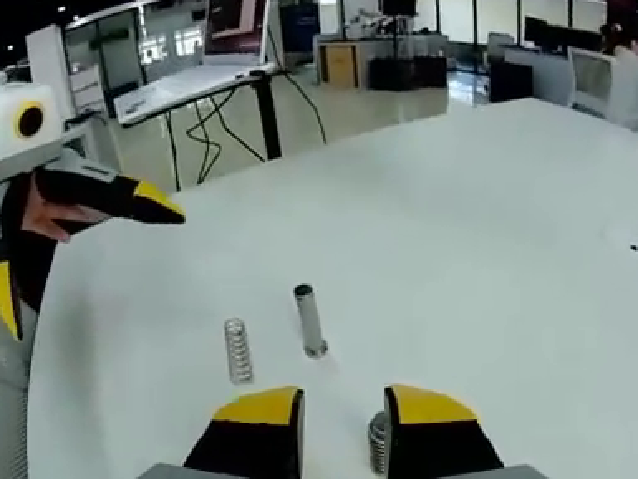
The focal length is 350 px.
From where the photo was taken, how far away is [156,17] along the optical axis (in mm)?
4284

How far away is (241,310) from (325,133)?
3.143 meters

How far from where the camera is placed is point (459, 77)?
4.717 m

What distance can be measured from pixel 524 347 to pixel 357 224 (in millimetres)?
215

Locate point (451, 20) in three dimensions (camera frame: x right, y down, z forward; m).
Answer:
(2.101, -3.530, 4.567)

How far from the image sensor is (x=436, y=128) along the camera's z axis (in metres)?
0.637

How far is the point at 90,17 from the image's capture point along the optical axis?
3.795 meters

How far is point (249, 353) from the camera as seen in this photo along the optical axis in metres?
0.244

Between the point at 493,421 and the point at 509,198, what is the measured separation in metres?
0.298

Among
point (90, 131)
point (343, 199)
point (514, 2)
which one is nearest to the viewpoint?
point (343, 199)

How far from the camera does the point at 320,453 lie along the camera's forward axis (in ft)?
0.570

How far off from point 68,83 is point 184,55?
193.9cm

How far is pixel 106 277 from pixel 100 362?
13.2 cm

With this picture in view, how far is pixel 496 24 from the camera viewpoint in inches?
163.09

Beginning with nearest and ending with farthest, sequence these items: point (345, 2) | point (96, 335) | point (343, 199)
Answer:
point (96, 335) < point (343, 199) < point (345, 2)

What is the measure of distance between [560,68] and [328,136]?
296.2 cm

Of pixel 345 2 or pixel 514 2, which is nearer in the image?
pixel 514 2

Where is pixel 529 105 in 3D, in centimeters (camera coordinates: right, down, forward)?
(58.7, -37.9, 80.6)

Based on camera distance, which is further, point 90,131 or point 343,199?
point 90,131

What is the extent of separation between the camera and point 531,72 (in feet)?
11.536

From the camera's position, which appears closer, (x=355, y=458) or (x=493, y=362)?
(x=355, y=458)

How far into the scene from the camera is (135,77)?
4.561 meters

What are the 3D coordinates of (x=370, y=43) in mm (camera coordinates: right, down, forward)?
(703, -2753, 4363)
